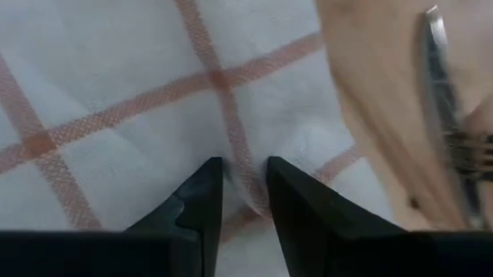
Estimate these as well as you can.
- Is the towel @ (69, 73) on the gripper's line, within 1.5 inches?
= No
